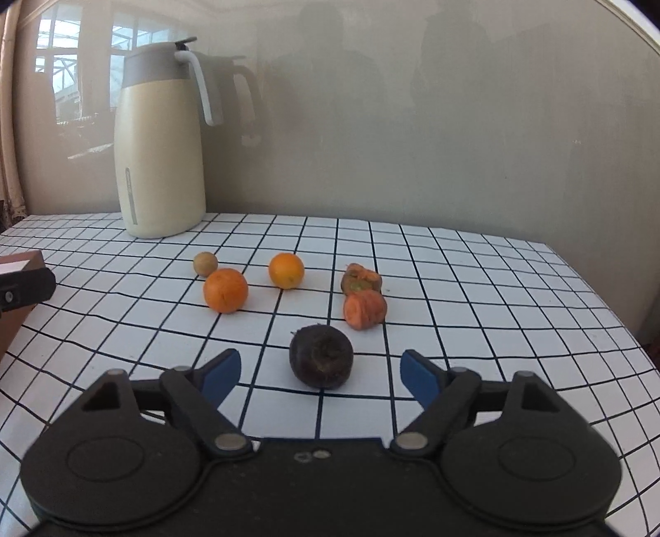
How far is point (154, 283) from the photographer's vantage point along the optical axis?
288 millimetres

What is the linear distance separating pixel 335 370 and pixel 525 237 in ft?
1.546

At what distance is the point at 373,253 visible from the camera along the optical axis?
36.5cm

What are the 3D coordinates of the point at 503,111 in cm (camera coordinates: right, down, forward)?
(28.0, -26.0, 36.4)

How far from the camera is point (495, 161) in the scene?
40.7 centimetres

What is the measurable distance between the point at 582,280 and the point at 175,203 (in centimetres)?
59.8

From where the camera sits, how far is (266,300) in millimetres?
277

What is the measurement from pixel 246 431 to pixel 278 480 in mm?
134

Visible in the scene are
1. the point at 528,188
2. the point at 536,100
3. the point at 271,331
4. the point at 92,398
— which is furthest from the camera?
the point at 528,188

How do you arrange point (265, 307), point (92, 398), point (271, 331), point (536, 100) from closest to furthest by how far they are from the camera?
point (92, 398)
point (271, 331)
point (265, 307)
point (536, 100)

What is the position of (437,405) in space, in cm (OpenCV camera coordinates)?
(2.9, 3.2, 7.0)

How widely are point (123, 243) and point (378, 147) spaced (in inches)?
15.52

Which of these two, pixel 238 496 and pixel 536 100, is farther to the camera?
pixel 536 100

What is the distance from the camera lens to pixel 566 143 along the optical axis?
0.365 m

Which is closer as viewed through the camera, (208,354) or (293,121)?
(208,354)

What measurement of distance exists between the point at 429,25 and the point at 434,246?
1.102 ft

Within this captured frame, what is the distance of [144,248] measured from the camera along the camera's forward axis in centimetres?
35.2

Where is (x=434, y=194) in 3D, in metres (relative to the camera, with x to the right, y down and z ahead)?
(0.177, -0.134, 0.449)

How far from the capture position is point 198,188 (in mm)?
391

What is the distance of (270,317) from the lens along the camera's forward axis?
0.844ft

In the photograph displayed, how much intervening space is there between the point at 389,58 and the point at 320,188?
23.1 centimetres

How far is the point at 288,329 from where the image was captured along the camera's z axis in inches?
9.63

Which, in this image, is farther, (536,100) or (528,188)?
(528,188)
